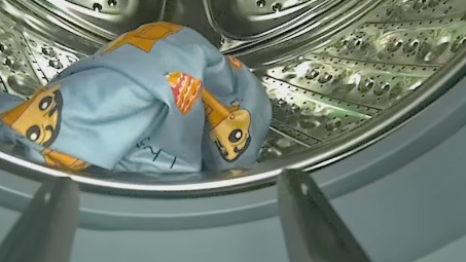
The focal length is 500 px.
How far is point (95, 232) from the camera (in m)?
0.234
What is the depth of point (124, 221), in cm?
23.8
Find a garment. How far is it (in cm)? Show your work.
Location: (153, 107)
Edge pixels: (122, 171), (129, 33)
Apparent span = sqrt((129 - 122)^2 + (171 - 33)^2) = 138 px
Real span ≈ 7.2 cm
Depth = focal length * real span / apparent span = 500 * 7.2 / 138 = 26.1 cm
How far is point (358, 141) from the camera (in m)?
0.227
